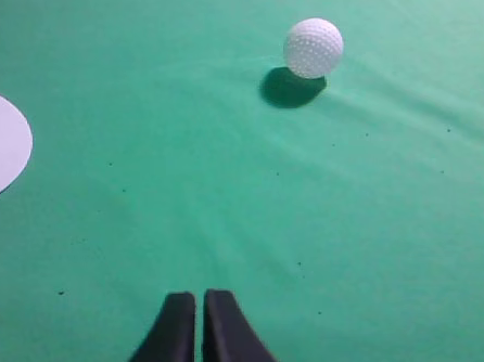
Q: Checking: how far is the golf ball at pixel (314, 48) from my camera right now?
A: 13.7 inches
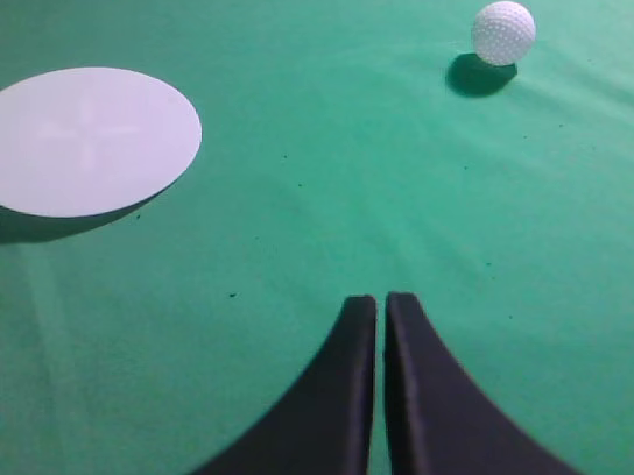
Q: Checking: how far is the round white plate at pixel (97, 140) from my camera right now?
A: 12.3 inches
